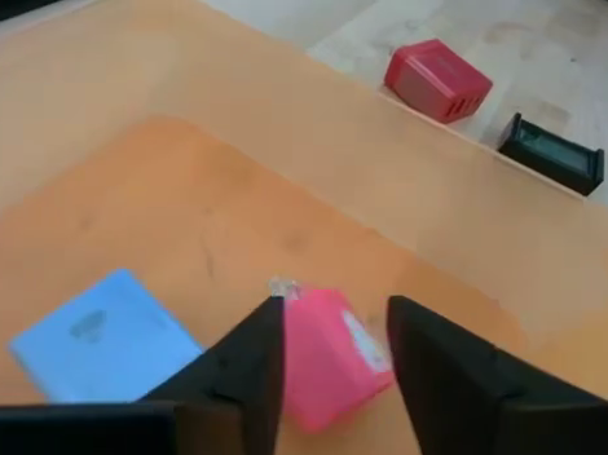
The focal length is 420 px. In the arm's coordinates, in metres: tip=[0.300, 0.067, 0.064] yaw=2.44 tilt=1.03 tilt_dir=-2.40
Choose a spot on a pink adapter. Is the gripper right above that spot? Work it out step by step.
Pink adapter: at (324, 356)
Where the gripper would land: (305, 361)
Offset right in the picture: about 0.006 m
Offset up in the picture: about 0.002 m
Picture right, in the arm's axes = (cos(yaw), sin(yaw)) = (cos(2.44), sin(2.44)) = (-0.764, 0.645)
Picture up, in the arm's axes = (-sin(yaw), cos(yaw)) = (-0.645, -0.764)
Move = offset right * picture right + offset up * picture up = 0.006 * (-0.764, 0.645) + 0.002 * (-0.645, -0.764) = (-0.006, 0.002) m
Goal = tip + move = (0.300, 0.067) + (-0.006, 0.002) = (0.294, 0.069) m
Distance to move = sqrt((-0.006)^2 + 0.002^2) = 0.006 m
Lined up (within 0.02 m)? 0.006 < 0.02, so yes
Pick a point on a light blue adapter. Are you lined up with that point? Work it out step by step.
Light blue adapter: at (106, 343)
Where the gripper would land: (305, 361)
Offset right in the picture: about -0.064 m
Offset up in the picture: about 0.005 m
Picture right, in the arm's axes = (cos(yaw), sin(yaw)) = (cos(2.44), sin(2.44)) = (-0.764, 0.645)
Picture up, in the arm's axes = (-sin(yaw), cos(yaw)) = (-0.645, -0.764)
Move = offset right * picture right + offset up * picture up = -0.064 * (-0.764, 0.645) + 0.005 * (-0.645, -0.764) = (0.046, -0.045) m
Goal = tip + move = (0.300, 0.067) + (0.046, -0.045) = (0.346, 0.022) m
Distance to move = sqrt(0.046^2 + (-0.045)^2) = 0.064 m
Lined up (within 0.02 m)? 0.064 >= 0.02, so no
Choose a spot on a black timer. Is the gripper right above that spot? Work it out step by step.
Black timer: at (551, 153)
Where the gripper would land: (305, 361)
Offset right in the picture: about 0.164 m
Offset up in the picture: about 0.153 m
Picture right, in the arm's axes = (cos(yaw), sin(yaw)) = (cos(2.44), sin(2.44)) = (-0.764, 0.645)
Picture up, in the arm's axes = (-sin(yaw), cos(yaw)) = (-0.645, -0.764)
Move = offset right * picture right + offset up * picture up = 0.164 * (-0.764, 0.645) + 0.153 * (-0.645, -0.764) = (-0.224, -0.011) m
Goal = tip + move = (0.300, 0.067) + (-0.224, -0.011) = (0.076, 0.056) m
Distance to move = sqrt((-0.224)^2 + (-0.011)^2) = 0.224 m
Lined up (within 0.02 m)? 0.224 >= 0.02, so no
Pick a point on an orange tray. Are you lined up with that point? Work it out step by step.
Orange tray: at (499, 246)
Where the gripper would land: (305, 361)
Offset right in the picture: about 0.093 m
Offset up in the picture: about 0.063 m
Picture right, in the arm's axes = (cos(yaw), sin(yaw)) = (cos(2.44), sin(2.44)) = (-0.764, 0.645)
Picture up, in the arm's axes = (-sin(yaw), cos(yaw)) = (-0.645, -0.764)
Move = offset right * picture right + offset up * picture up = 0.093 * (-0.764, 0.645) + 0.063 * (-0.645, -0.764) = (-0.112, 0.012) m
Goal = tip + move = (0.300, 0.067) + (-0.112, 0.012) = (0.188, 0.079) m
Distance to move = sqrt((-0.112)^2 + 0.012^2) = 0.113 m
Lined up (within 0.02 m)? 0.113 >= 0.02, so no
